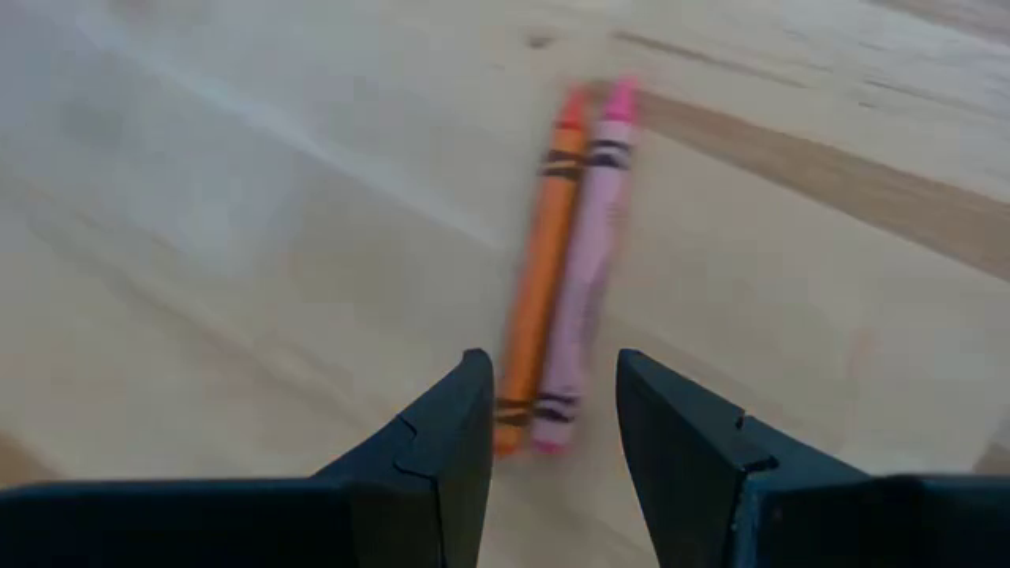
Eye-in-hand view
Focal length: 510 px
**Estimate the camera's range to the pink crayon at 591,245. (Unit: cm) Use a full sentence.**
Measured from the camera, the pink crayon at 591,245 is 12.8 centimeters away.

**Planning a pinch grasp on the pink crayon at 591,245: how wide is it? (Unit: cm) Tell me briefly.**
Edge to edge, the pink crayon at 591,245 spans 1.0 centimeters.

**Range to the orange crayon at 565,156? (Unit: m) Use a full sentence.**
The camera is separated from the orange crayon at 565,156 by 0.128 meters.

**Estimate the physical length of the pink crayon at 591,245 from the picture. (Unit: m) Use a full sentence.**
Along its longest axis, the pink crayon at 591,245 measures 0.095 meters.

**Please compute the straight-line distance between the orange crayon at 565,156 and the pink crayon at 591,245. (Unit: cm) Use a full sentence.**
The orange crayon at 565,156 and the pink crayon at 591,245 sit about 2.3 centimeters from each other.

